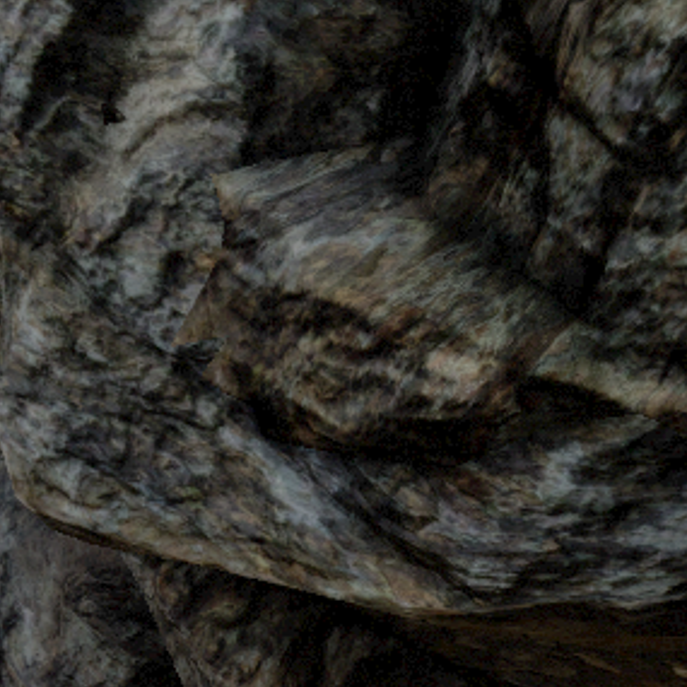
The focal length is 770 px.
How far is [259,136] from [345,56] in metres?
0.19

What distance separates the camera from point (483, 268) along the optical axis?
51.9 inches

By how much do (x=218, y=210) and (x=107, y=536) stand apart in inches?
31.4

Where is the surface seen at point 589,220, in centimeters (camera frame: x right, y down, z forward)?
(32, -15, 119)

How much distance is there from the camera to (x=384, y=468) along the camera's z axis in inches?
53.9

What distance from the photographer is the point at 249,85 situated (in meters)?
1.43

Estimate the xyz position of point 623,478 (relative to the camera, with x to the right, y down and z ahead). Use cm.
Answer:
(40, 21, 120)

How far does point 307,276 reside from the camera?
132cm

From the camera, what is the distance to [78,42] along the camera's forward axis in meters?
1.52

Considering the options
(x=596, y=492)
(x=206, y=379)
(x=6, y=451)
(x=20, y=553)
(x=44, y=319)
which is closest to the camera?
(x=596, y=492)

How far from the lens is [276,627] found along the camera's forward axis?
2591 mm

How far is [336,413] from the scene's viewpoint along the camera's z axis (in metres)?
1.34

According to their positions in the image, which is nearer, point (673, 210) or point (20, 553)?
point (673, 210)

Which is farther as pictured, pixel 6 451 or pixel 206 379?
pixel 6 451

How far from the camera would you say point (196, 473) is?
60.0 inches

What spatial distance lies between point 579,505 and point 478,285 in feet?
1.21

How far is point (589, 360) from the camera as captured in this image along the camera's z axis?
1.23 metres

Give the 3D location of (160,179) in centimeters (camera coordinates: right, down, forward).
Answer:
(-34, -29, 145)

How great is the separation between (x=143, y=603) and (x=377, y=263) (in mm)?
3483

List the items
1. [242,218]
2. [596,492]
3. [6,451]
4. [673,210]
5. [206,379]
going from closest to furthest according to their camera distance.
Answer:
[673,210] → [596,492] → [242,218] → [206,379] → [6,451]

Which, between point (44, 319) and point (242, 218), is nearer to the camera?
point (242, 218)

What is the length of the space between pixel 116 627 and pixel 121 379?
3185 millimetres

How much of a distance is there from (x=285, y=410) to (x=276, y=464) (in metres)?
0.12
